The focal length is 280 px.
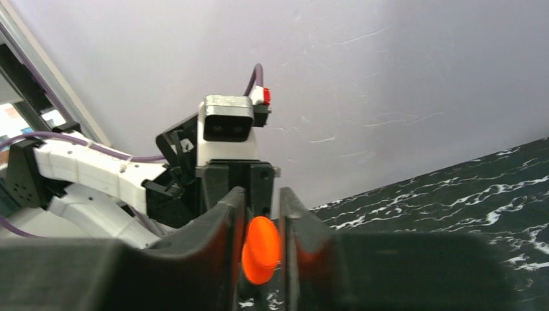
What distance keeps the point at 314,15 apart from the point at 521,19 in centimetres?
37.7

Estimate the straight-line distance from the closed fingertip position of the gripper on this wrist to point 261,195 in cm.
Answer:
10.1

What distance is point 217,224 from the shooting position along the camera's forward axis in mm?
91

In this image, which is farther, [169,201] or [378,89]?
[378,89]

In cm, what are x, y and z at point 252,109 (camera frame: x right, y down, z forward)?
(-1.9, -4.2, 24.2)

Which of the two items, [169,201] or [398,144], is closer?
[169,201]

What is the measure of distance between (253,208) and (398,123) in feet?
1.619

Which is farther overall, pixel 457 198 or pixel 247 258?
pixel 457 198

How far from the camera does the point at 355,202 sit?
2.100 feet

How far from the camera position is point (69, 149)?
395 mm

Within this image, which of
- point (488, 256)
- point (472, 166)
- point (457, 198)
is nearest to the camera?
point (488, 256)

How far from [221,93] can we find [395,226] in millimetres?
468

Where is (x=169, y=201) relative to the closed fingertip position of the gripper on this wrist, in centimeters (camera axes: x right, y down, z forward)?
(-12.2, 3.6, 19.7)

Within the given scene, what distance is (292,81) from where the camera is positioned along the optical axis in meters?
0.619

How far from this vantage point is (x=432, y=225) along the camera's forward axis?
0.485m

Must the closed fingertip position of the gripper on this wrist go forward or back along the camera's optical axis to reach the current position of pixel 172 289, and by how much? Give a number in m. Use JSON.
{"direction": "back", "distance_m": 0.096}

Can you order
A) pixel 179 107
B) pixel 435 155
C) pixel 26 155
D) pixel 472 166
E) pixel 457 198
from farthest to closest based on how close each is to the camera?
pixel 179 107, pixel 435 155, pixel 472 166, pixel 457 198, pixel 26 155

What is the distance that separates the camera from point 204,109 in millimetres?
233

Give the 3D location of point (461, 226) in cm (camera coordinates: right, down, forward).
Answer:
(30.7, 11.2, 45.8)

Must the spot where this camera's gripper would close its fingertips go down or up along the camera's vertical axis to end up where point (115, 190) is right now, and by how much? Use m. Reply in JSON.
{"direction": "down", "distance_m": 0.026}

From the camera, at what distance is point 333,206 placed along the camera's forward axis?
2.178ft

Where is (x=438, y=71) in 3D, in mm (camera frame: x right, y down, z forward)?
(333, -176, 566)

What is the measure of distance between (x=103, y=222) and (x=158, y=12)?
1.456 ft

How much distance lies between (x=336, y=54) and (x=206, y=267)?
584 mm

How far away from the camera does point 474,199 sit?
0.492 metres

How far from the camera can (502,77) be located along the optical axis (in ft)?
1.816

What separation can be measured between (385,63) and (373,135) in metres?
0.156
